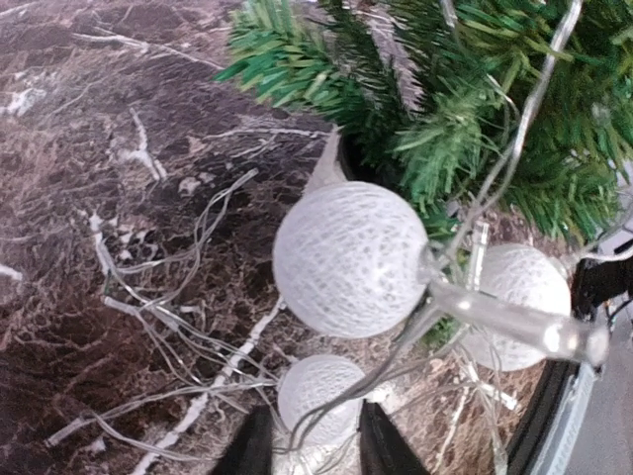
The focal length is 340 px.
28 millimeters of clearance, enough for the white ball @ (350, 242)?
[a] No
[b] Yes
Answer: [a]
